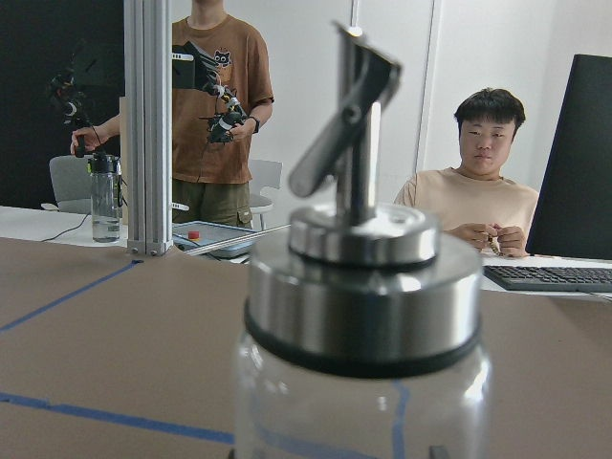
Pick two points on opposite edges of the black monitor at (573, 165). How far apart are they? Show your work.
Real size: about 31.7 cm
Opposite edges: (568, 256), (580, 55)
Size in the image = sqrt((580 - 568)^2 + (256 - 55)^2) = 201 px
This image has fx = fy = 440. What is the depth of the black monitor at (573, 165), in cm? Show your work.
Distance = focal length * real size / size in the image = 440 * 31.7 / 201 = 69.4 cm
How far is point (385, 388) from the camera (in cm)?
16.1
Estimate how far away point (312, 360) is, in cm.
16.3
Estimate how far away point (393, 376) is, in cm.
16.1
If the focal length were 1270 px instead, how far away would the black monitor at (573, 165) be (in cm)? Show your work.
Distance = focal length * real size / size in the image = 1270 * 31.7 / 201 = 200.3 cm
